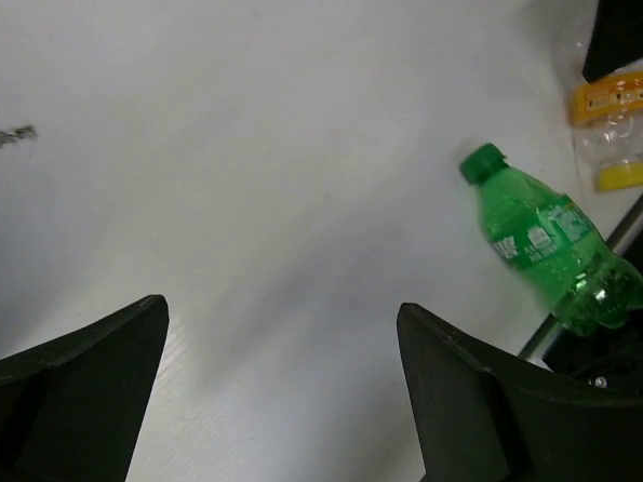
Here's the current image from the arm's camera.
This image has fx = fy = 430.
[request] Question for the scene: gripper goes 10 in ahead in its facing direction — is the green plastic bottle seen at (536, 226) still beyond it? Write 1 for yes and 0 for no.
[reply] 0
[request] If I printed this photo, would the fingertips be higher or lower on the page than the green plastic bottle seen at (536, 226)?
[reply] lower
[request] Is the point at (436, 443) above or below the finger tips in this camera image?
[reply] below
